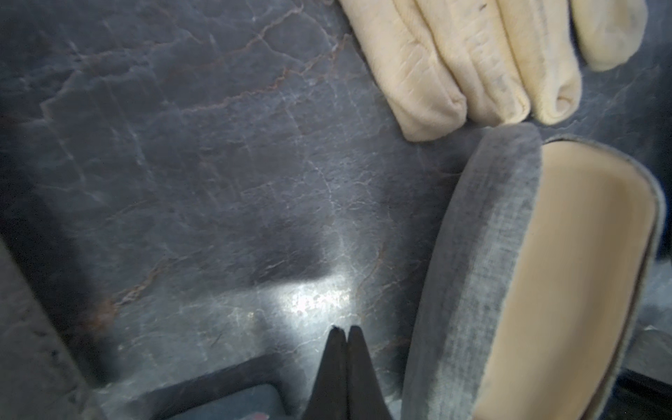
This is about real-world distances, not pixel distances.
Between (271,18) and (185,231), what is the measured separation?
0.277ft

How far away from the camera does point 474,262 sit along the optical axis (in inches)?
2.79

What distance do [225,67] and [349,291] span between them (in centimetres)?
10.7

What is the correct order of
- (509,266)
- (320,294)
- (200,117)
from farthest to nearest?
1. (320,294)
2. (200,117)
3. (509,266)

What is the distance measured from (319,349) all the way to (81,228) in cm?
11.3

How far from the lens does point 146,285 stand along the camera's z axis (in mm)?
98

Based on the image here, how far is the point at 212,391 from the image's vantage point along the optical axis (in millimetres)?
116

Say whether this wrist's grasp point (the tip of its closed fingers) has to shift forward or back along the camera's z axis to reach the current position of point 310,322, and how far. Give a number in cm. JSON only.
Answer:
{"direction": "forward", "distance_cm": 2.5}

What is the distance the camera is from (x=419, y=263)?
0.13 m

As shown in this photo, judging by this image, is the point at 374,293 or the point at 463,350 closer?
the point at 463,350

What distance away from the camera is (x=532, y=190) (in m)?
0.07

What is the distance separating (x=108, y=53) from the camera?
0.259 ft

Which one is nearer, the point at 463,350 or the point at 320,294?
the point at 463,350

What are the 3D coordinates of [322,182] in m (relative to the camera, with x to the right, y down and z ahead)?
(-0.007, -0.010, 0.105)

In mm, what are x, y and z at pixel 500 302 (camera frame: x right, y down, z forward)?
(48, 26, 69)

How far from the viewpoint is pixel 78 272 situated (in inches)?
3.60

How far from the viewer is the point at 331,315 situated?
122mm

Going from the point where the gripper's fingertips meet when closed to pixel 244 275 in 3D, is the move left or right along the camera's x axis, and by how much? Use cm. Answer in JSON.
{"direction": "left", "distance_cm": 4.3}

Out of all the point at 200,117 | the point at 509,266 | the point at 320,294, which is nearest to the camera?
the point at 509,266

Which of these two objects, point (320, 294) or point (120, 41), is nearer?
point (120, 41)

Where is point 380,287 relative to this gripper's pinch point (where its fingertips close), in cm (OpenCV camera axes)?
(2.3, -1.1, 2.9)

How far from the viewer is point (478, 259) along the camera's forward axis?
0.231ft

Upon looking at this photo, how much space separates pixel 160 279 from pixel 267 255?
44mm

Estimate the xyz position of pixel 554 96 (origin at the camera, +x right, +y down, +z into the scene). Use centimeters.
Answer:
(9.7, -4.6, 10.6)

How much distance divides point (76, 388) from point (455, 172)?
17.0 cm

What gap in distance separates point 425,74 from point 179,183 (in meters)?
0.10

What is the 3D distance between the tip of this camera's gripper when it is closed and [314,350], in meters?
0.04
